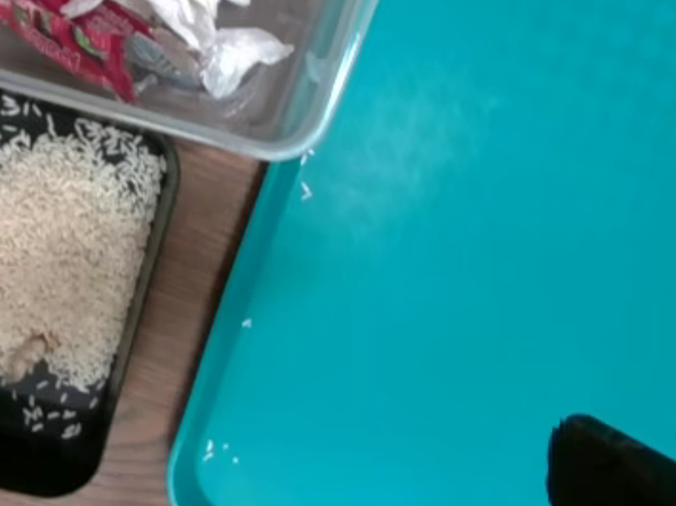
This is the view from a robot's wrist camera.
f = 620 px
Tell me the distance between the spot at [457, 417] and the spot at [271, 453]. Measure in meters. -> about 0.106 meters
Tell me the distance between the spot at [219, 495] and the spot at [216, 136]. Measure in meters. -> about 0.210 meters
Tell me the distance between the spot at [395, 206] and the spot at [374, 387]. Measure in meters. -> about 0.100 meters
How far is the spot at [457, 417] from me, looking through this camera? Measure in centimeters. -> about 36.0 centimeters
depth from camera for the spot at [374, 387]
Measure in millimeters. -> about 347 millimeters
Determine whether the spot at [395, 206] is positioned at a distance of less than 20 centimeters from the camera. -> no
